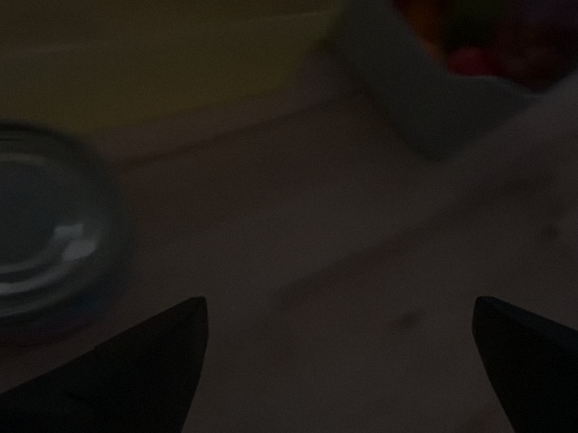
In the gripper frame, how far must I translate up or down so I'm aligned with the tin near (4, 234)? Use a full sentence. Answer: To line the gripper up with the tin near (4, 234) in its own frame, it must move 0.7 cm up.
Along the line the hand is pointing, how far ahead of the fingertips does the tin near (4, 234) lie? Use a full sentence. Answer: The fingertips would draw even with the tin near (4, 234) after a forward move of 4.2 cm.
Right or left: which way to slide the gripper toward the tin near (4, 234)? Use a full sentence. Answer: The side of the gripper that the tin near (4, 234) is on is the left.
